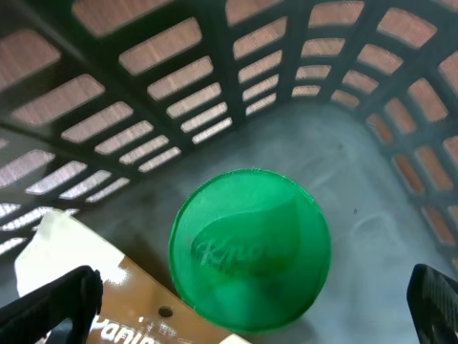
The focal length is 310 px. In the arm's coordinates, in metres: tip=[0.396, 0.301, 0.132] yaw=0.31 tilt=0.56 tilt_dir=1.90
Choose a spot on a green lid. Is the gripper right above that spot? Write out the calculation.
Green lid: at (250, 254)
Going straight down, the gripper lands at: (252, 264)
Error right in the picture ~ -0.001 m
Error up in the picture ~ 0.003 m
Picture right, in the arm's axes = (cos(yaw), sin(yaw)) = (cos(0.31), sin(0.31)) = (0.952, 0.305)
Picture up, in the arm's axes = (-sin(yaw), cos(yaw)) = (-0.305, 0.952)
Move = error right * picture right + error up * picture up = -0.001 * (0.952, 0.305) + 0.003 * (-0.305, 0.952) = (-0.002, 0.003) m
New position = tip + move = (0.396, 0.301) + (-0.002, 0.003) = (0.394, 0.304) m
Length of the move = sqrt((-0.002)**2 + 0.003**2) = 0.004 m
Lined up (within 0.02 m)? 0.004 < 0.02, so yes
